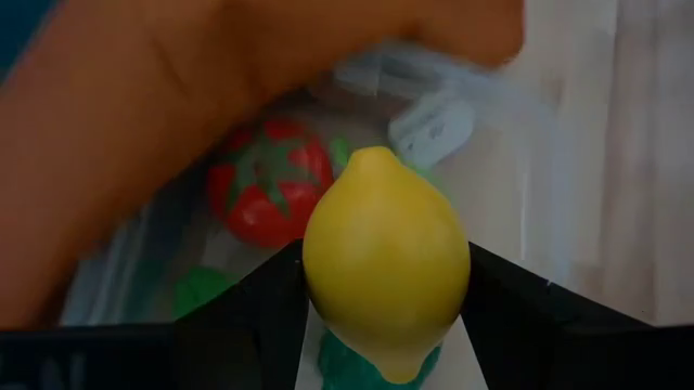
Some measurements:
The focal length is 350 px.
1. Measure the width of the yellow lemon at 385,260 from the image. Give it in metres. Leave out the unit.
0.045
2. Distance from camera: which is greater, the red tomato at 266,190 or the yellow lemon at 385,260?
red tomato
3. Judging from the image, how far is the yellow lemon at 385,260 from the red tomato at 266,190? Give it in metres. Leave out the unit.
0.074
